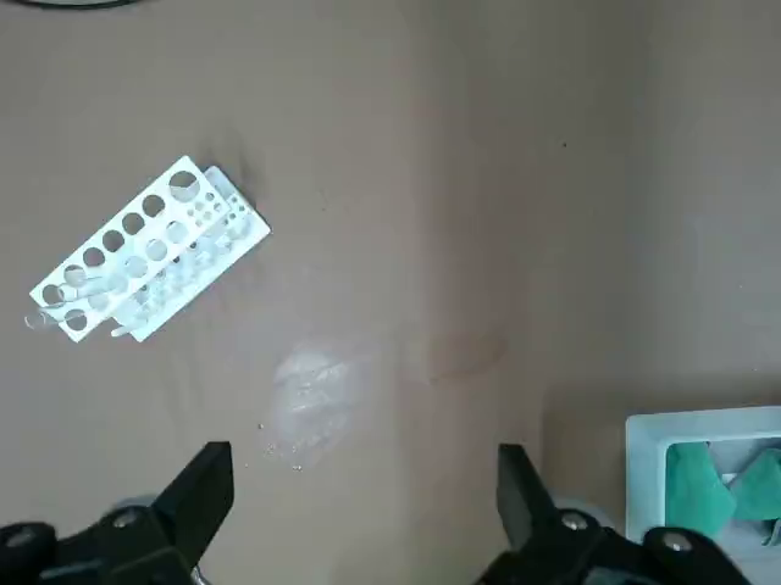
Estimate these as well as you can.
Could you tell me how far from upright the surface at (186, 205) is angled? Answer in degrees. 85
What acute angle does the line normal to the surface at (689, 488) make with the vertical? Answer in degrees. 16
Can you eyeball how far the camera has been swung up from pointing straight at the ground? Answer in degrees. 9
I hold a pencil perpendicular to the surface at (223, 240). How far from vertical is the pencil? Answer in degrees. 25
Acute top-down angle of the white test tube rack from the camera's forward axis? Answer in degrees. 55
